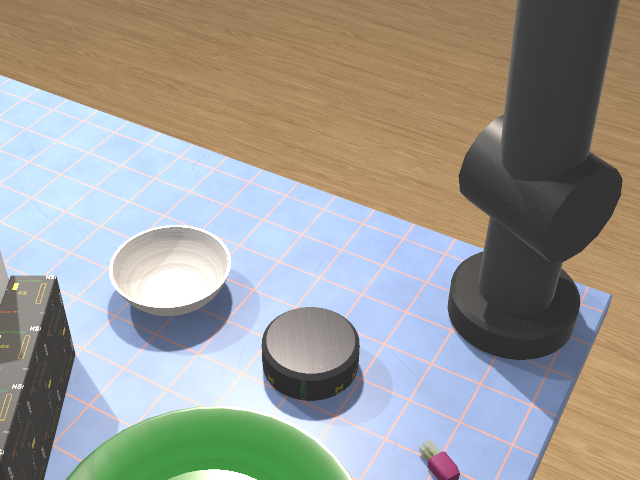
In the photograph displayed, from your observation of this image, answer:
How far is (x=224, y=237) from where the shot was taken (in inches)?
37.07

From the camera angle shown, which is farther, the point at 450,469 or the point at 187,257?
the point at 187,257

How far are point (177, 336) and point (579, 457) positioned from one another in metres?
1.22

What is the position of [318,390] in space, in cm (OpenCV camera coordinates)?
(-0.1, 12.7, 77.3)

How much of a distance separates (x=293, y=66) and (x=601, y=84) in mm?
2296

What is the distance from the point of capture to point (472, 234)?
2.32 metres

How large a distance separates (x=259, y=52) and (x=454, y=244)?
2146 millimetres

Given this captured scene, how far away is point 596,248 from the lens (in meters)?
2.29

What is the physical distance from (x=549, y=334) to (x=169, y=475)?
346 mm

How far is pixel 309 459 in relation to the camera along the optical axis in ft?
2.37

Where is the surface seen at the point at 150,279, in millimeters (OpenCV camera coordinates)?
(-164, 38, 888)

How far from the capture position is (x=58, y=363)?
0.76m

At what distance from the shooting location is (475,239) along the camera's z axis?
2.30 meters

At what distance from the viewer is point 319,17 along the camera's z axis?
3151mm

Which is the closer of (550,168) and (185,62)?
(550,168)

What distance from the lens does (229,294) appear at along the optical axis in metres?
0.88

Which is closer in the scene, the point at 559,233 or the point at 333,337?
the point at 559,233
